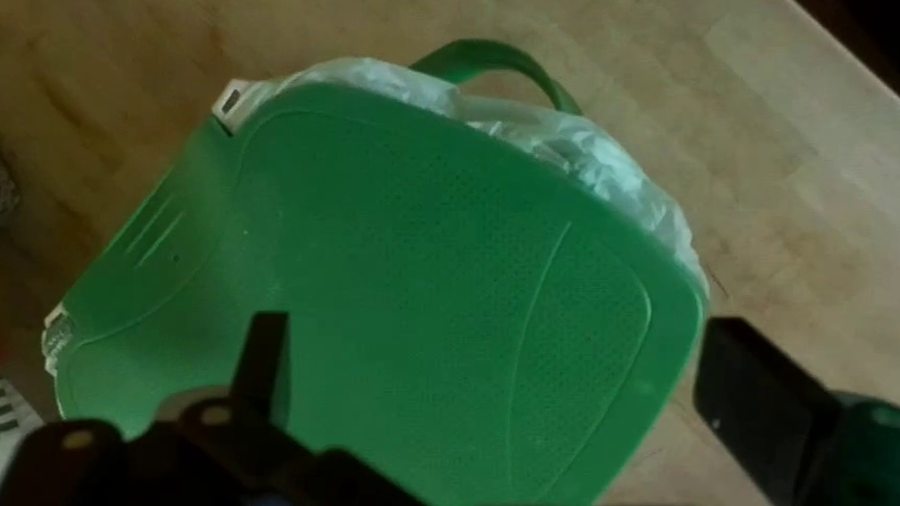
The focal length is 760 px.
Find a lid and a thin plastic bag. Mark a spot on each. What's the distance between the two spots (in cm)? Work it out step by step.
Lid: at (492, 308), depth ≈ 26.9 cm
Thin plastic bag: at (552, 134), depth ≈ 26.6 cm
Offset across the image ≈ 6.4 cm
Depth offset = 26.9 − 26.6 = 0.3 cm
Total distance = √(offset across the image² + depth offset²) = √(6.4² + 0.3²) = 6.4 cm
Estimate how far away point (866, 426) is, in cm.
11.2
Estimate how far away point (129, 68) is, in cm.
56.4
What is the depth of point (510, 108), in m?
0.275
